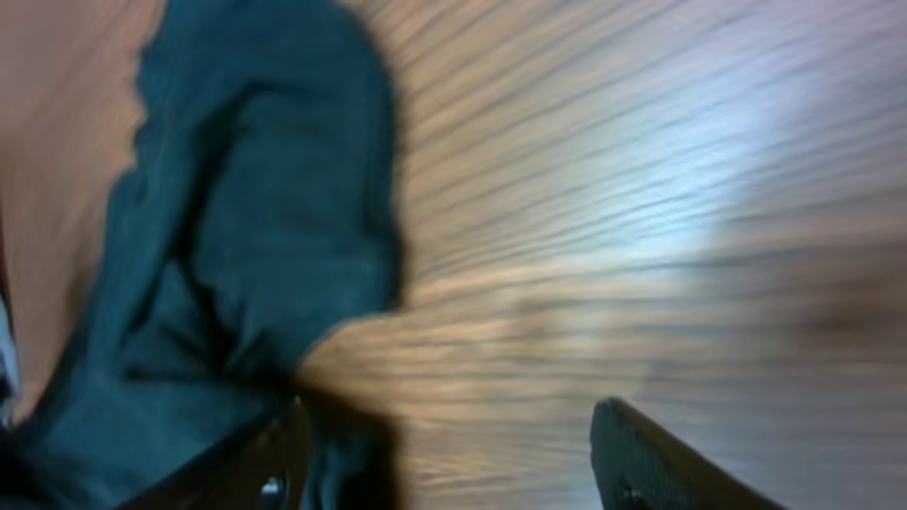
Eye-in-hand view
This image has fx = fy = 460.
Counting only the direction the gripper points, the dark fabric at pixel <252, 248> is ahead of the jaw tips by 131 millimetres.
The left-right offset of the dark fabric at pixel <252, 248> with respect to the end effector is 96 millimetres to the left.
